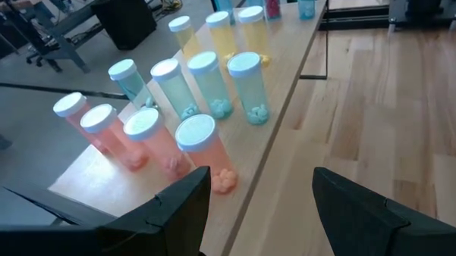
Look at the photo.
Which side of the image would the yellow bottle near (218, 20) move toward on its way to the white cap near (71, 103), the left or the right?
left
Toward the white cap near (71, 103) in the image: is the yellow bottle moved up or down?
down
